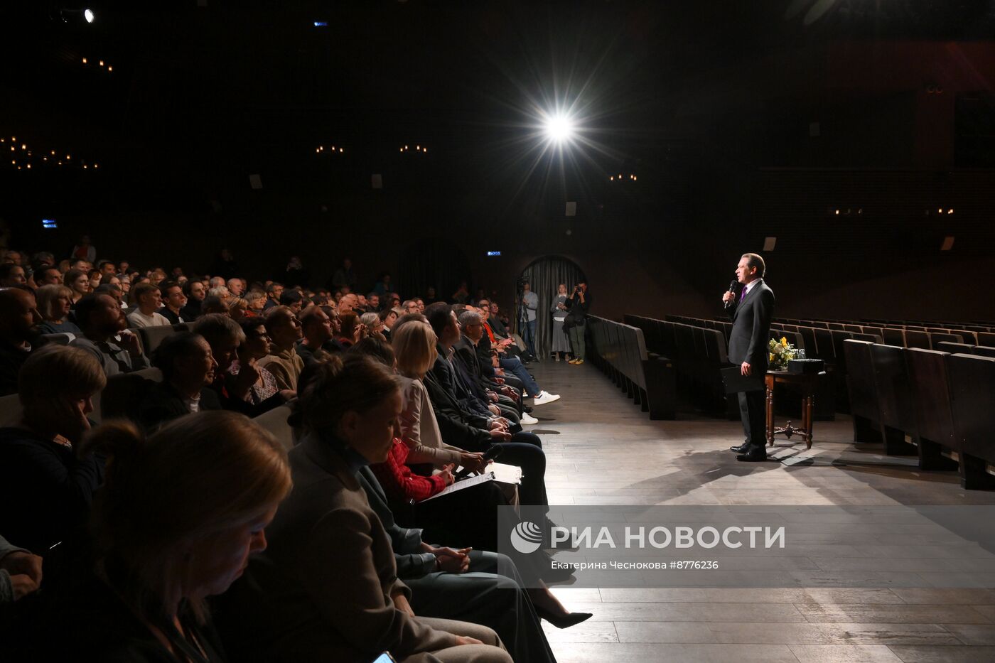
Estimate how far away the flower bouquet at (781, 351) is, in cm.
554.3
